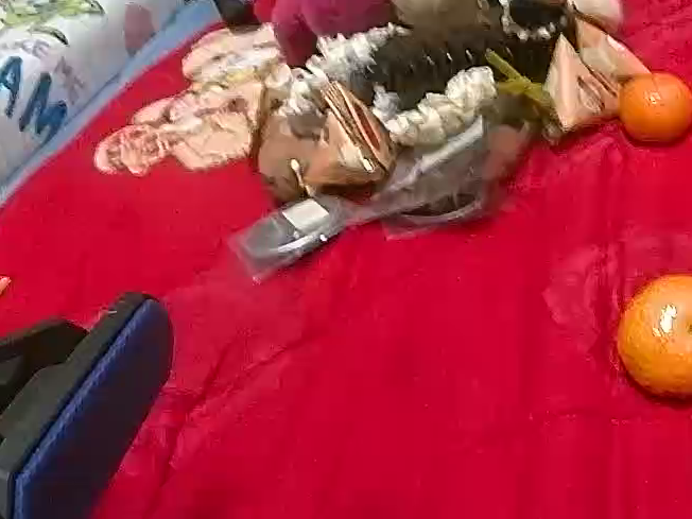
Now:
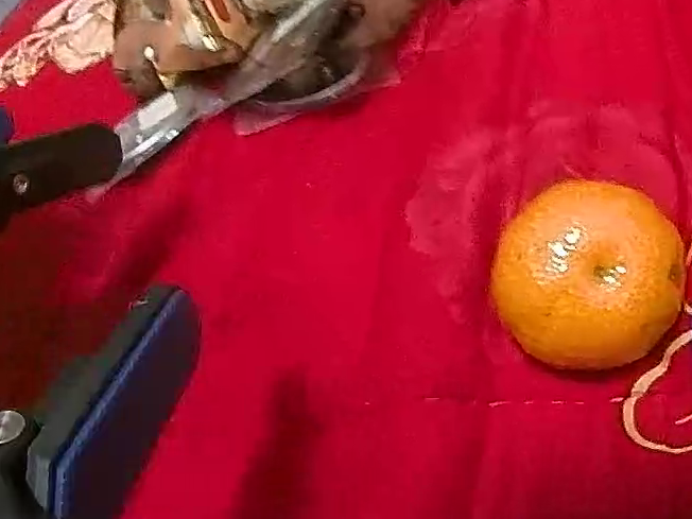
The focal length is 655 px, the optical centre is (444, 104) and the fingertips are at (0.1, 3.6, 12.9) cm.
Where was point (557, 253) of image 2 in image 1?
[666, 317]
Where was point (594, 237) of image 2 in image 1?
[688, 306]
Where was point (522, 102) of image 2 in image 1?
[616, 228]
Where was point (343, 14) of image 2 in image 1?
[476, 154]
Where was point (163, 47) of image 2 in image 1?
[314, 162]
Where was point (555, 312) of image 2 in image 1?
[666, 353]
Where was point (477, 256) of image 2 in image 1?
[597, 327]
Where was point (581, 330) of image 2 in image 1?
[682, 365]
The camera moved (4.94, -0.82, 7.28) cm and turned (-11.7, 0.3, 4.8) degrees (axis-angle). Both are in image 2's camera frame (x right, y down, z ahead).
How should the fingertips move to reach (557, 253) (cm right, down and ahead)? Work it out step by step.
In image 1: (666, 317)
Lens distortion: too large to triangulate
Depth by eye ≈ 12.5 cm
Right of the camera = (x − centre x) × depth ÷ focal length = (557 − 444) × 12.5 ÷ 655 = 2.2 cm
Down from the camera = (y − centre y) × depth ÷ focal length = (253 − 104) × 12.5 ÷ 655 = 2.8 cm
Offset = (right, down, depth) − fingertips = (2.2, 2.8, 12.5) − (0.1, 3.6, 12.9) = (2.1, -0.8, -0.4) cm
If I closed now, would that point be between the fingertips? maybe
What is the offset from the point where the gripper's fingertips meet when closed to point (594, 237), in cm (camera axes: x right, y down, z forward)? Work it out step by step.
In image 1: (688, 306)
Lens distortion: too large to triangulate
Depth by eye ≈ 12.3 cm
Right of the camera = (x − centre x) × depth ÷ focal length = (594 − 444) × 12.3 ÷ 655 = 2.8 cm
Down from the camera = (y − centre y) × depth ÷ focal length = (237 − 104) × 12.3 ÷ 655 = 2.5 cm
Offset = (right, down, depth) − fingertips = (2.8, 2.5, 12.3) − (0.1, 3.6, 12.9) = (2.7, -1.1, -0.6) cm
If I closed now, would that point be between the fingertips? maybe
